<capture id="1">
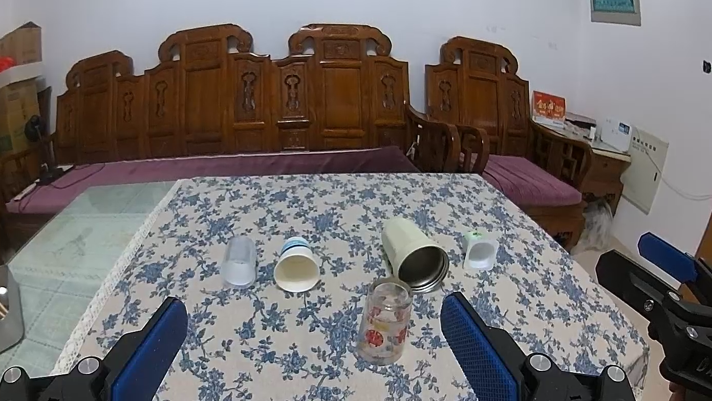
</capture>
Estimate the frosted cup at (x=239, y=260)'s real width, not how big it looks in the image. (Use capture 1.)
5.6cm
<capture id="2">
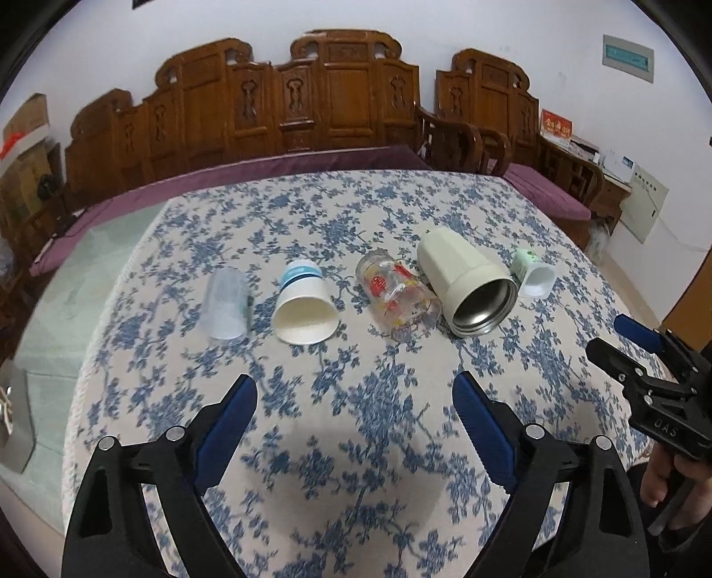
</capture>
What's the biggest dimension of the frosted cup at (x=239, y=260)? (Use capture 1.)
9.3cm
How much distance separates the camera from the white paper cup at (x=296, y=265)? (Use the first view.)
48.7cm
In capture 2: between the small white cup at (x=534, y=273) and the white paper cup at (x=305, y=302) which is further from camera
the small white cup
